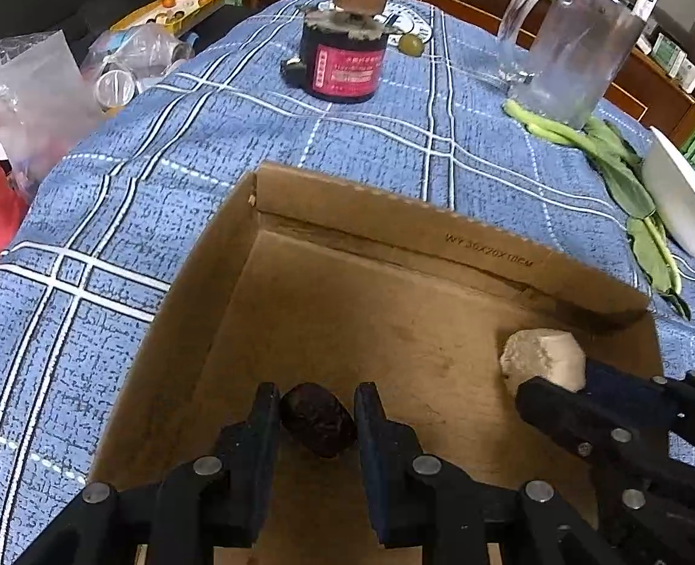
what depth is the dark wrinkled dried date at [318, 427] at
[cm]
It's about 10.8 centimetres away.
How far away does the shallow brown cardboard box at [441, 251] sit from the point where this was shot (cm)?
Estimated at 15.2 centimetres.
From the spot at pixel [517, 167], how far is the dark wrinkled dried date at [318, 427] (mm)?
That's roughly 222 millimetres.
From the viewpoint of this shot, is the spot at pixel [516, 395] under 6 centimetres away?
No
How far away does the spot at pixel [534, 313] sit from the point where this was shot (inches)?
It's 6.6 inches away.
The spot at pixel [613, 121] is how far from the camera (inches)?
Its depth is about 13.4 inches.
